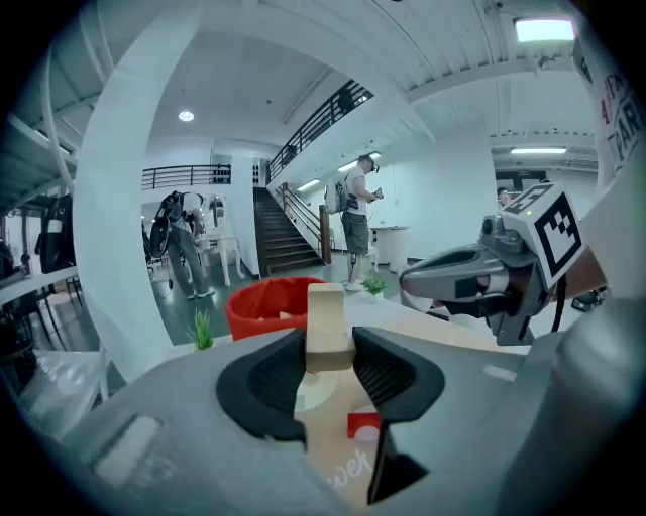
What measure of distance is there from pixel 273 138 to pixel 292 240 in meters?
4.769

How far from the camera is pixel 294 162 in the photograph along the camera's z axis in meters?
3.754

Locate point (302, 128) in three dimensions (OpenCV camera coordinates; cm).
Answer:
(-63.4, -343.7, 344.2)

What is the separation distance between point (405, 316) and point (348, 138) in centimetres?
329.8

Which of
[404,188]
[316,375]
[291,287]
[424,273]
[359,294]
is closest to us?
[424,273]

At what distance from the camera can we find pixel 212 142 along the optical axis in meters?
4.361

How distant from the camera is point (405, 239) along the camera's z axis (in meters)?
2.267

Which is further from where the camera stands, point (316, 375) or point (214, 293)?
point (214, 293)

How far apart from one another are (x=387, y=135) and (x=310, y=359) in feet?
11.777

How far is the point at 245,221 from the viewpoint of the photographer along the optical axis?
8.233ft

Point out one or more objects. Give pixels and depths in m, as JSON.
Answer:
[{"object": "container", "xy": [270, 308], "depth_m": 0.303}]

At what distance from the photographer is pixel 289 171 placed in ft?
13.269

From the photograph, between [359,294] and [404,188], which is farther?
[404,188]

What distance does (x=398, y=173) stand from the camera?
2864mm

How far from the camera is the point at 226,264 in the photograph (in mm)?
2114

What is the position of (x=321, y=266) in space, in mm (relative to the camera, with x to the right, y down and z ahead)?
(-83, 252, 3065)

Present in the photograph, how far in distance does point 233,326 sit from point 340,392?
0.735ft

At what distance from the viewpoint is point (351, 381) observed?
0.804 ft
